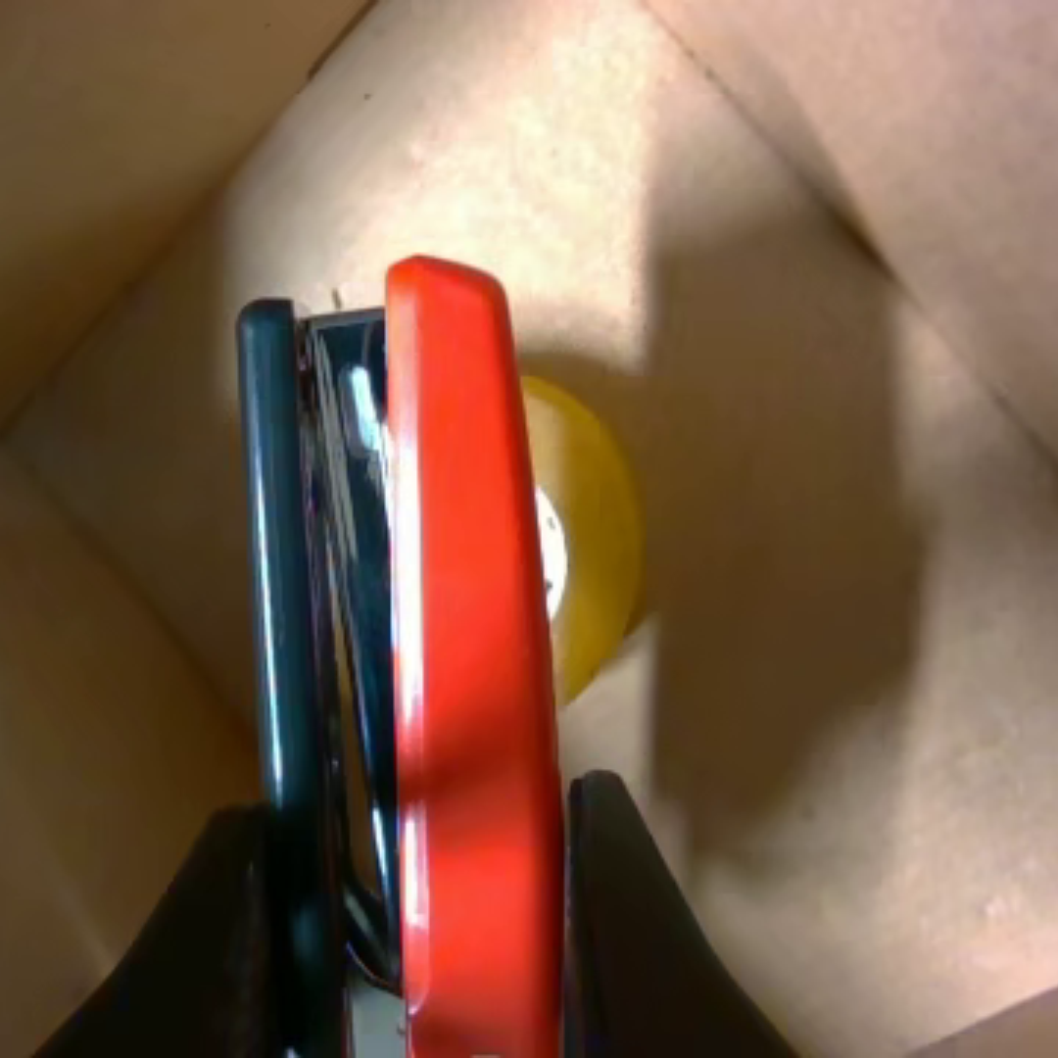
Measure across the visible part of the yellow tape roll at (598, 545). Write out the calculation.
True span ≈ 4.1 cm
Opposite edges: (575, 395), (606, 664)
Span in pixels = √((606 − 575)² + (664 − 395)²) = 271 px
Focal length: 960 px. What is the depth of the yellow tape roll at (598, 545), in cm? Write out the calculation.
Depth = focal length × true span / span in pixels = 960 × 4.1 / 271 = 14.5 cm
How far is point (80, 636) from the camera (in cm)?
16.6
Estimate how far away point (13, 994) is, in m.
0.117
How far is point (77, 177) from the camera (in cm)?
12.9
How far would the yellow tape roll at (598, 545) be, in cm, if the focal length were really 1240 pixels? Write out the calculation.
Depth = focal length × true span / span in pixels = 1240 × 4.1 / 271 = 18.8 cm
